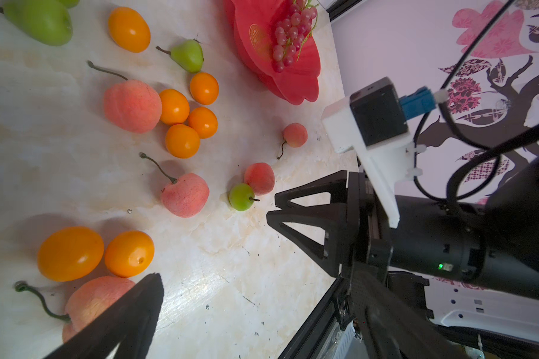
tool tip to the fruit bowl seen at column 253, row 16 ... 39.8cm.
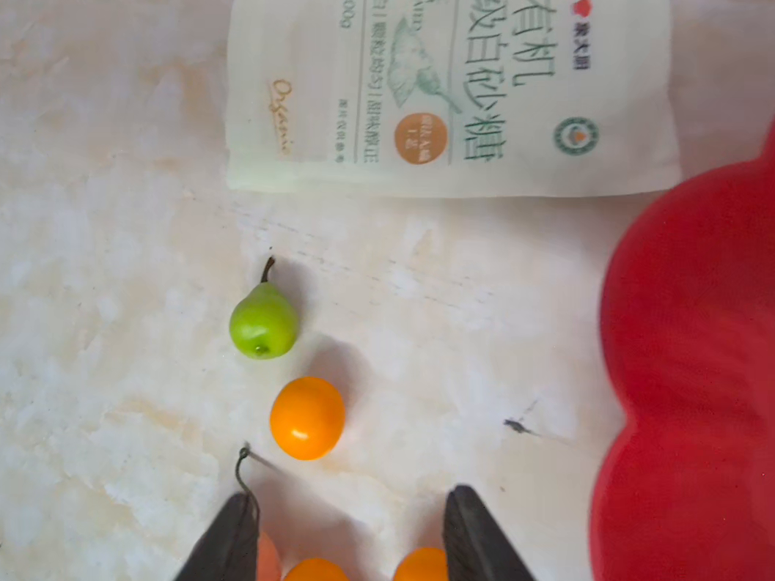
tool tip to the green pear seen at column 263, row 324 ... 13.9cm.
